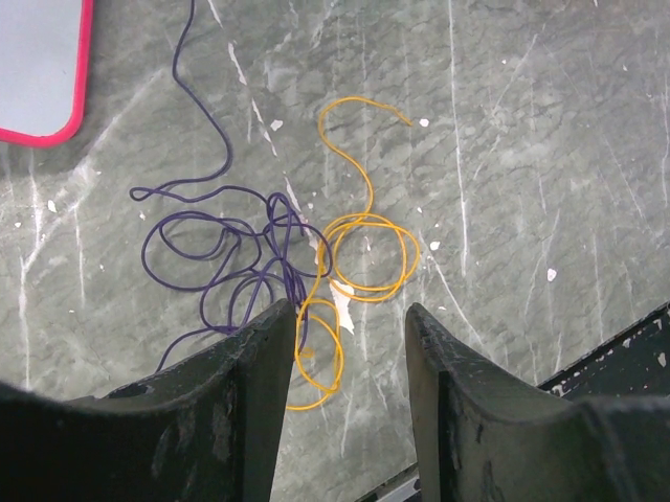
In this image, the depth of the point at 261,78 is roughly thirty-two centimetres.
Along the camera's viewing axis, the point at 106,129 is twenty-nine centimetres out.
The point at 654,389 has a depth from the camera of thirty-seven centimetres.
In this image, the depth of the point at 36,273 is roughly twenty-seven centimetres.
